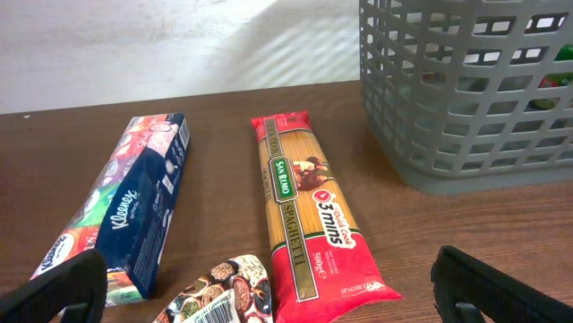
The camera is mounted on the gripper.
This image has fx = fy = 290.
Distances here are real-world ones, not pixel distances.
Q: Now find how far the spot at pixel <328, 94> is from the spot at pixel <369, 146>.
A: around 186mm
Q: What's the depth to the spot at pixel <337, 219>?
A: around 279mm
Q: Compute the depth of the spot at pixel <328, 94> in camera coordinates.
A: around 570mm
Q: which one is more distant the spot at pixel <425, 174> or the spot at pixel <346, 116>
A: the spot at pixel <346, 116>
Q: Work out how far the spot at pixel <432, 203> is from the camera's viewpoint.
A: around 331mm
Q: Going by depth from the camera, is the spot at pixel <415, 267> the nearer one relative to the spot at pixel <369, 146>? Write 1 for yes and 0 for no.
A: 1
